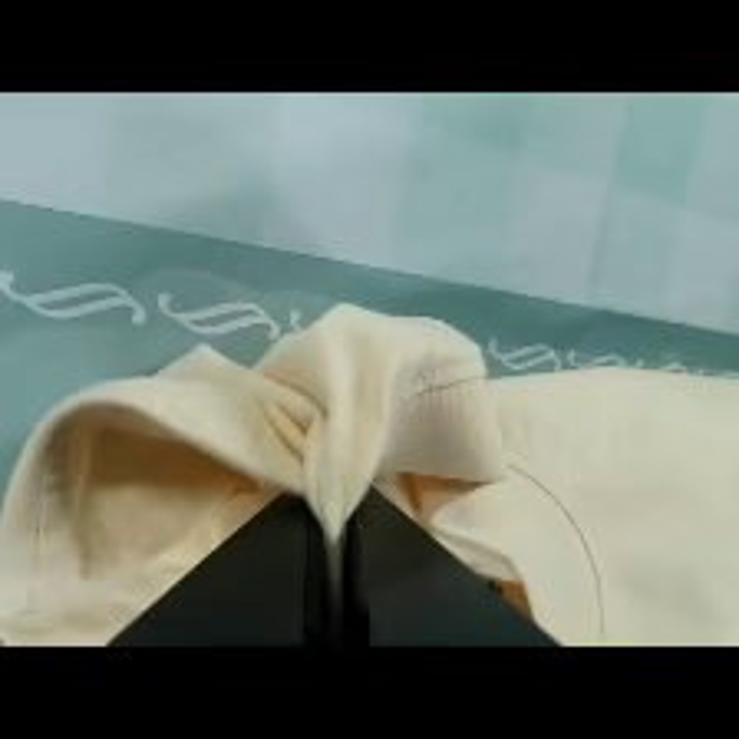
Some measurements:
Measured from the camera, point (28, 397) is 6.8 inches away.
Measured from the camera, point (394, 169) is 8.4 inches away.
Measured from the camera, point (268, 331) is 8.0 inches away.
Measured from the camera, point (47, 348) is 6.9 inches away.
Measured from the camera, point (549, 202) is 9.6 inches away.
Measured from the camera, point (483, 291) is 9.3 inches away.
